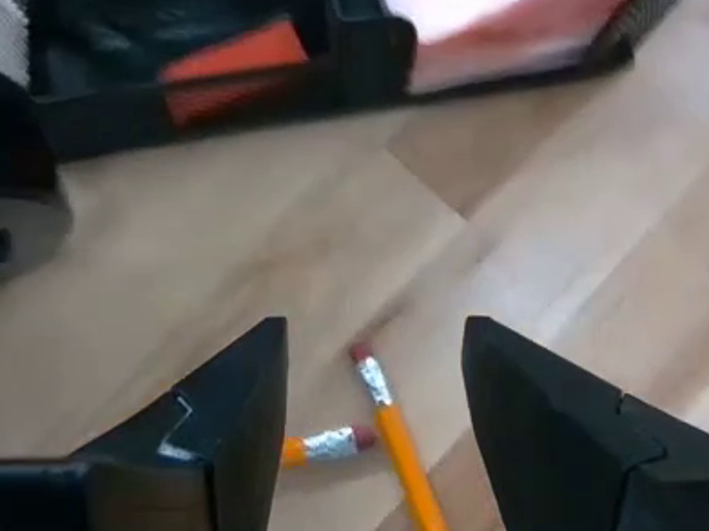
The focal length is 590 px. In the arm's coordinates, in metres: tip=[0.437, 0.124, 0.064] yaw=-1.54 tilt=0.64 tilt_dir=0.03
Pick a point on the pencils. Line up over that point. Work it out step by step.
Pencils: pixel (401, 457)
Spot straight below the gripper: (369, 377)
Gap right in the image ≈ 0.008 m
Gap up in the image ≈ -0.022 m
Image right, in the arm's axes = (cos(yaw), sin(yaw)) = (cos(-1.54), sin(-1.54)) = (0.031, -1.000)
Image up, in the arm's axes = (-sin(yaw), cos(yaw)) = (1.000, 0.031)
Move = gap right × image right + gap up × image up = 0.008 × (0.031, -1.000) + (-0.022) × (1.000, 0.031) = (-0.022, -0.009) m
Target = tip + move = (0.437, 0.124) + (-0.022, -0.009) = (0.415, 0.115) m
Length of the move = √((-0.022)² + (-0.009)²) = 0.024 m
Lined up before the move (within 0.02 m)? 0.024 ≥ 0.02, so no
